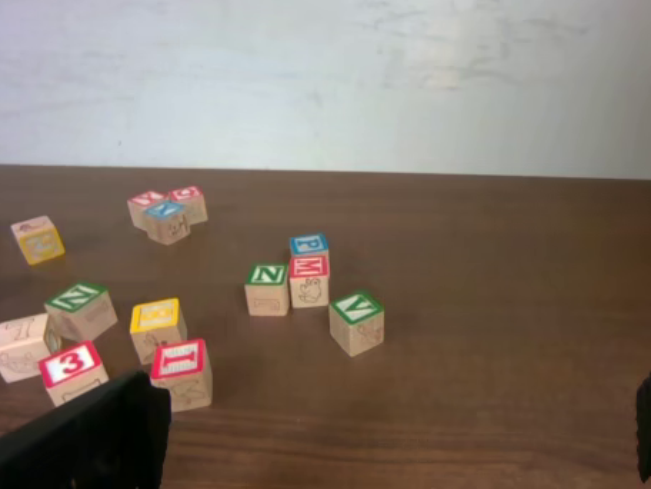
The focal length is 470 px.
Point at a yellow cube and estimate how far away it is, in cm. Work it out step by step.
Location: (37, 238)
Endpoints: (30, 219), (47, 259)
Apparent size = sqrt((47 - 30)^2 + (259 - 219)^2) = 43 px
Actual size: about 4.1 cm
Distance = focal length * actual size / apparent size = 470 * 4.1 / 43 = 44.8 cm
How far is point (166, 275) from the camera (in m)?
0.417
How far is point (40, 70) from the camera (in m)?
0.567
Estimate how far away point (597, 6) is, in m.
0.523
